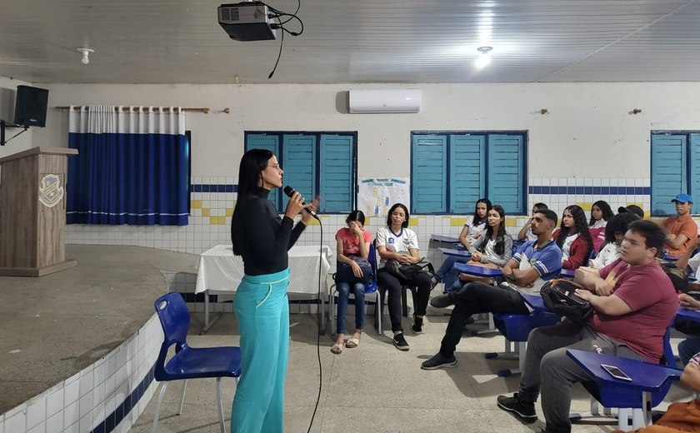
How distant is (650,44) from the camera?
418 cm

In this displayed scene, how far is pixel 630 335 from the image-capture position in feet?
7.20

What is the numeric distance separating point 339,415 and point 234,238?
1391 millimetres

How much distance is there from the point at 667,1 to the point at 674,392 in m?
2.85

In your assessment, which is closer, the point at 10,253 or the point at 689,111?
the point at 10,253

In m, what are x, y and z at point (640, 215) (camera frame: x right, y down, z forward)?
(3.31, -0.01, 4.86)

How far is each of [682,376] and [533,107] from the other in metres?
4.56

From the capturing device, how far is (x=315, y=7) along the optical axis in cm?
330

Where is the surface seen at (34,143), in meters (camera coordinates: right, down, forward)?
(-4.26, -0.99, 5.77)

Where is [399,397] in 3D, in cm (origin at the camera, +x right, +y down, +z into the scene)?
(33, 121, 286)

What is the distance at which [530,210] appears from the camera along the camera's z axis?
18.3 feet

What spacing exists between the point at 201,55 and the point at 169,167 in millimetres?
1680

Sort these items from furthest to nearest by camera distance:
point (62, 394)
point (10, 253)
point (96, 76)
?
point (96, 76)
point (10, 253)
point (62, 394)

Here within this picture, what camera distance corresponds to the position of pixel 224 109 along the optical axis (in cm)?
564

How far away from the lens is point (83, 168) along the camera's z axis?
5.55m

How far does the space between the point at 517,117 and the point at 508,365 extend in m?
3.43

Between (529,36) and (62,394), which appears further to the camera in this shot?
(529,36)

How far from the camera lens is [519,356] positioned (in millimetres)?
3273

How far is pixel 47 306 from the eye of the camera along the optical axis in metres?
2.70

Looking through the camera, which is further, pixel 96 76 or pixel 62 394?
pixel 96 76

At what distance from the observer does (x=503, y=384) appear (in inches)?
120

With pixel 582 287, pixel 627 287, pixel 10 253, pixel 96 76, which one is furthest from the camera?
pixel 96 76

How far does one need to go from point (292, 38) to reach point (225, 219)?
268cm
